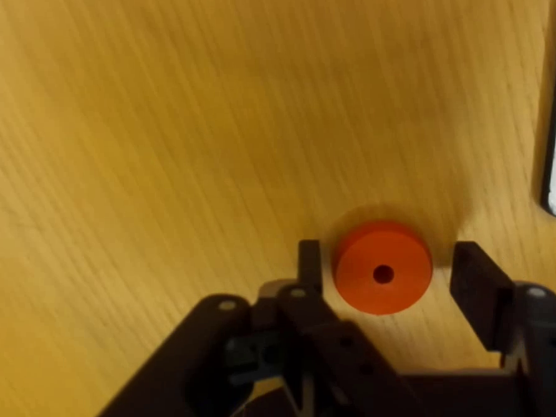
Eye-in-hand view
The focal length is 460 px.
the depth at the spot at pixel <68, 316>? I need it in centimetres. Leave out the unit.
18.9
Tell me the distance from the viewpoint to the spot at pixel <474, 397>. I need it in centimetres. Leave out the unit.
8.7
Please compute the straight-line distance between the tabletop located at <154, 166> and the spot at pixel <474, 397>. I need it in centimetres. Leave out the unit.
12.5
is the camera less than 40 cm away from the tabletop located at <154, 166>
yes
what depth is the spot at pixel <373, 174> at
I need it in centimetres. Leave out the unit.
16.2
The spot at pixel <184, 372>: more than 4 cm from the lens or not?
yes
